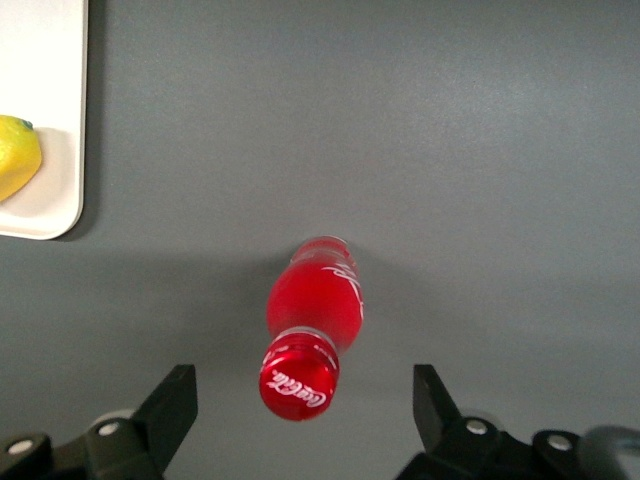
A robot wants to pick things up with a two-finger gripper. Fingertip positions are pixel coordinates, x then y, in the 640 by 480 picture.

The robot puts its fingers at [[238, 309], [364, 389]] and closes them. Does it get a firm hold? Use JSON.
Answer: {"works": true}

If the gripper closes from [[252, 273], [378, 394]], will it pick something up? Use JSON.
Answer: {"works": true}

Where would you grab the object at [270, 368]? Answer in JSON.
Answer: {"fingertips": [[244, 336], [363, 357]]}

